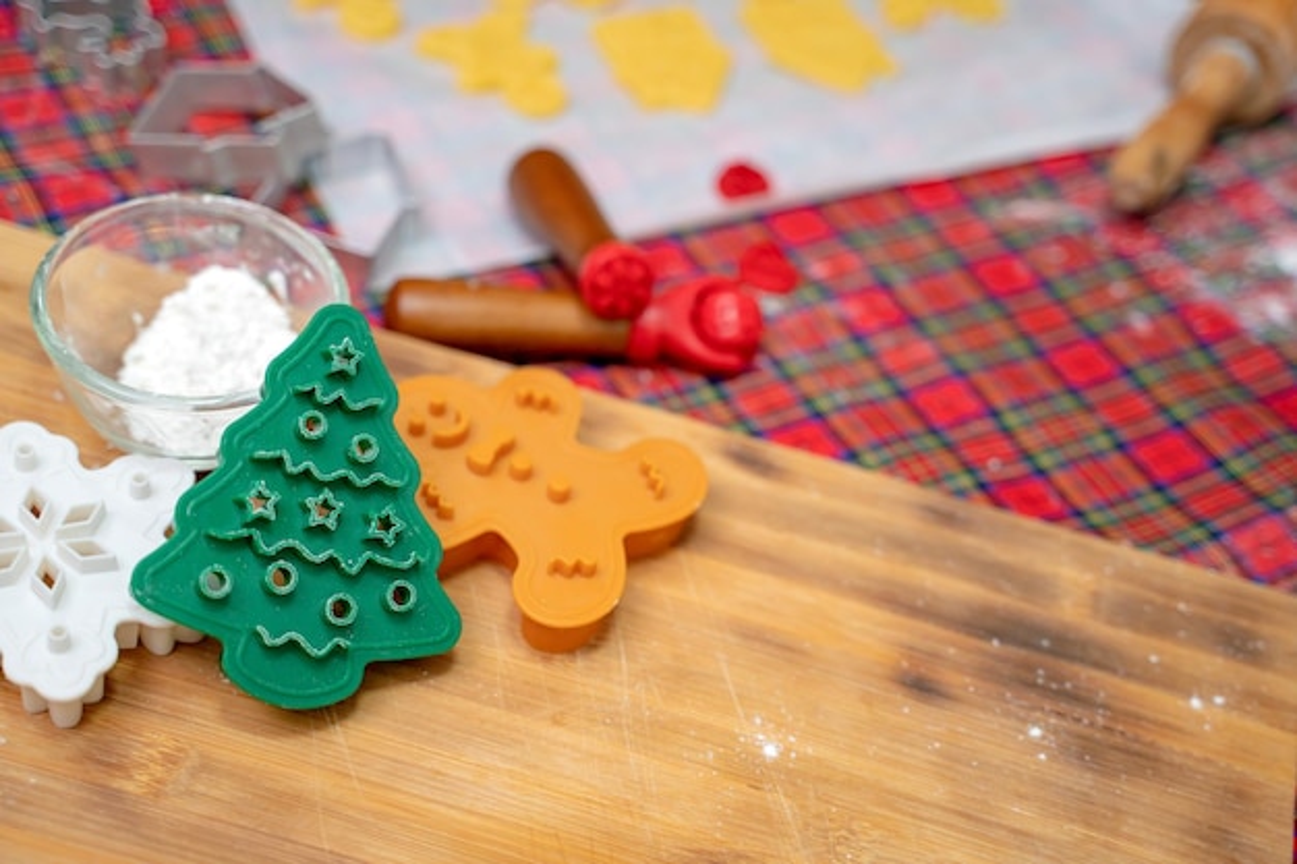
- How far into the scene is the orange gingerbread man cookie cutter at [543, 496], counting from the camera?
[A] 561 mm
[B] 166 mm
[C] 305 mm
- A
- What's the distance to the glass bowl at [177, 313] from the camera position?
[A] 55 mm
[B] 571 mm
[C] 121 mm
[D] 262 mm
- B
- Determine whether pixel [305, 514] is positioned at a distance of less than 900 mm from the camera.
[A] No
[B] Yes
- B
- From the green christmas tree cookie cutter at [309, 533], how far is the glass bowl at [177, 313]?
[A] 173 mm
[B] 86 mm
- B
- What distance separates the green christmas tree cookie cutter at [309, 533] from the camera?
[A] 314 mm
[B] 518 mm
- B
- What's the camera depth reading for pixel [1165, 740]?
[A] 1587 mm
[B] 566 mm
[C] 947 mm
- B
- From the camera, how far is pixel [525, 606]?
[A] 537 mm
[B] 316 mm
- A
